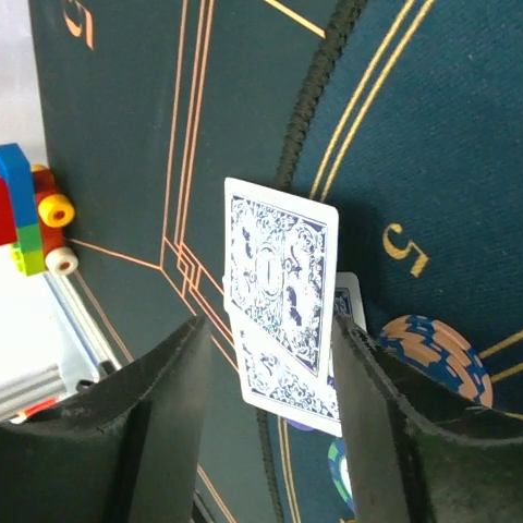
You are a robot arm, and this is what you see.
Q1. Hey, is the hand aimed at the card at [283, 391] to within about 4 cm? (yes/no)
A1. no

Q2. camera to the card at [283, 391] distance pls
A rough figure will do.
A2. roughly 21 cm

